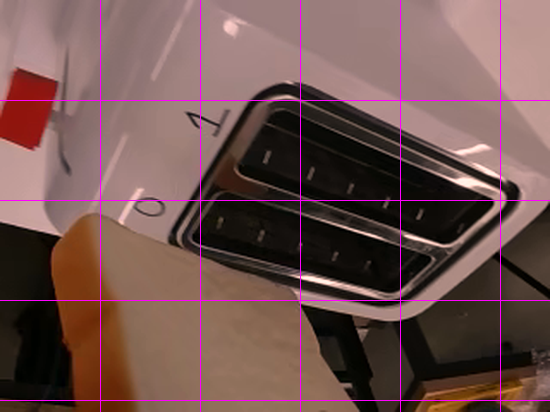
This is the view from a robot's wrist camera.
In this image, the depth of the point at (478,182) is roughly 259 mm.
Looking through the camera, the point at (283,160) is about 250 mm away.
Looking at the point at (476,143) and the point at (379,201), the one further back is the point at (379,201).
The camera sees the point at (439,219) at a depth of 294 mm.
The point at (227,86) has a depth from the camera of 194 mm.
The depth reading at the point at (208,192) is 231 mm.
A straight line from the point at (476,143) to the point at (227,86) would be 119 mm long.
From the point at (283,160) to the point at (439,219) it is 103 mm.
